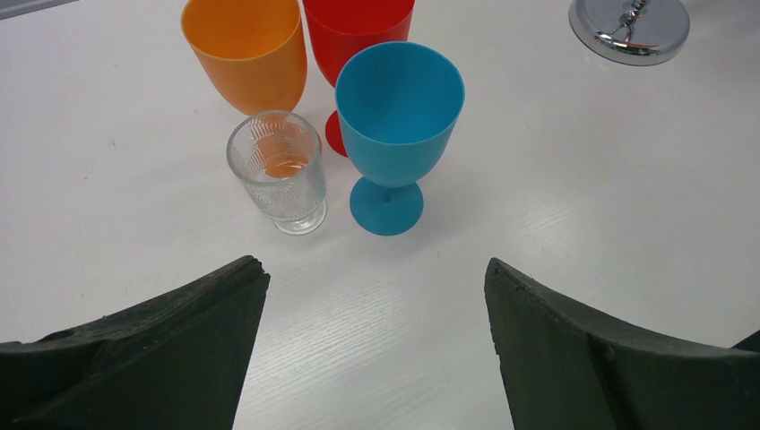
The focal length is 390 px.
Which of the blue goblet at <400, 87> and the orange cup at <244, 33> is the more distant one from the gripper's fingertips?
The orange cup.

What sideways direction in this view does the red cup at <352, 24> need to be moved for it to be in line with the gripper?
Right.

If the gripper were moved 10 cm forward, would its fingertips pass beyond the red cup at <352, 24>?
No.

